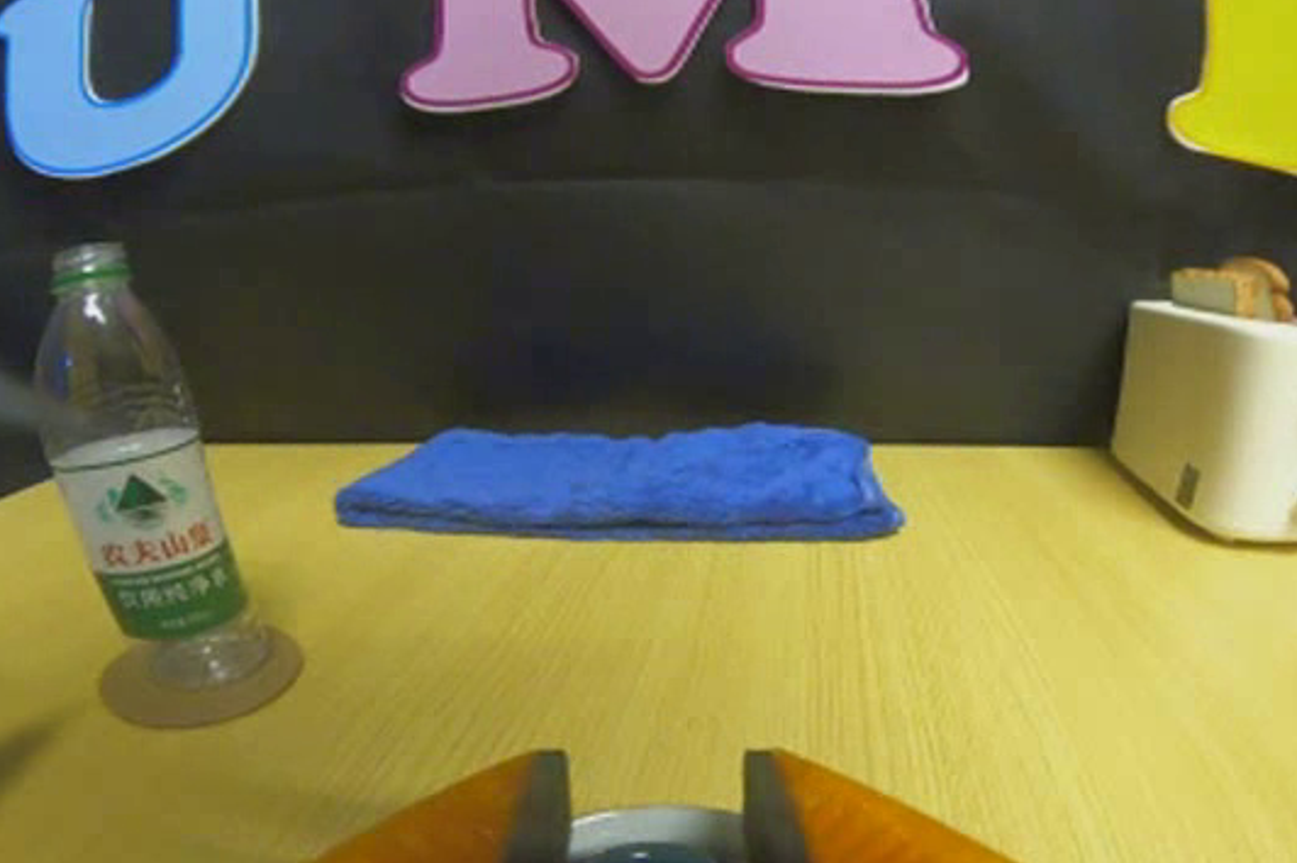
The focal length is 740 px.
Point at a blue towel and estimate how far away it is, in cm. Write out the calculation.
Position in the image: (739, 483)
Endpoints: (354, 482), (878, 482)
Span in the image = 878 - 354 = 524 px
Real span ≈ 32.8 cm
Depth = focal length * real span / span in the image = 740 * 32.8 / 524 = 46.3 cm
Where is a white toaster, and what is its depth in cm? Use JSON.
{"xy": [1261, 398], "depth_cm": 29.7}
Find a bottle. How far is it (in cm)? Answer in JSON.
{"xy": [123, 430], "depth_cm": 20.2}
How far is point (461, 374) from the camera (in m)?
0.543
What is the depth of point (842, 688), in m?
0.269
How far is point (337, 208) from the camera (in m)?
0.461
